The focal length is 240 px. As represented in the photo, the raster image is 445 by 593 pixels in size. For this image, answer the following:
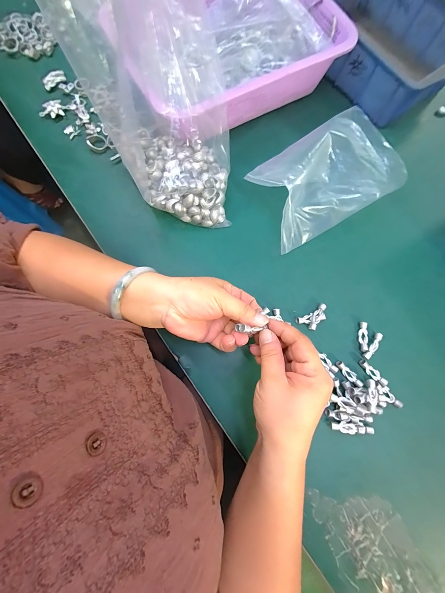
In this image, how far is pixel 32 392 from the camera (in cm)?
13.9

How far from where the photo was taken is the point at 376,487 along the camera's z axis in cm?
26.8

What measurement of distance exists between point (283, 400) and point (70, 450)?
153 mm

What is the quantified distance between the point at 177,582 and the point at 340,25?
0.61 meters

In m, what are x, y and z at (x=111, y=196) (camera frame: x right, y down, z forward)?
(-0.161, -0.145, 0.342)

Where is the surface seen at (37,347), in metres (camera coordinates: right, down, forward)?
(-0.121, 0.033, 0.153)

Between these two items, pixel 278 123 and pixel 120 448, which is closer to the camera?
pixel 120 448

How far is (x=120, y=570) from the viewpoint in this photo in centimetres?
12.4

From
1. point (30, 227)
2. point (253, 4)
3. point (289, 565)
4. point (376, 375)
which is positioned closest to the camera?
point (289, 565)

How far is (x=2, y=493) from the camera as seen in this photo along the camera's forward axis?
0.11m

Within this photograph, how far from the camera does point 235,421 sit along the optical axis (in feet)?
0.91

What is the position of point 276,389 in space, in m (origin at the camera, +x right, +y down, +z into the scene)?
(0.047, 0.080, 0.204)

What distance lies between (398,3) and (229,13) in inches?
11.64

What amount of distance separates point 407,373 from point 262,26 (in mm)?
520

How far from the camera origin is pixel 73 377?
157mm

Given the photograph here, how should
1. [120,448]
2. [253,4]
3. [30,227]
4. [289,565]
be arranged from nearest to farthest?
[120,448], [289,565], [30,227], [253,4]

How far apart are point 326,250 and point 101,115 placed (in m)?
0.40

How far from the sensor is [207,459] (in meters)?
0.21

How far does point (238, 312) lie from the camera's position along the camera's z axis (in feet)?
0.76

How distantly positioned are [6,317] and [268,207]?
12.43 inches

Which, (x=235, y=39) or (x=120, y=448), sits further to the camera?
(x=235, y=39)

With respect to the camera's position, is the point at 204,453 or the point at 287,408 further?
the point at 204,453

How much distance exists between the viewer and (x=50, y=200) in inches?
37.97
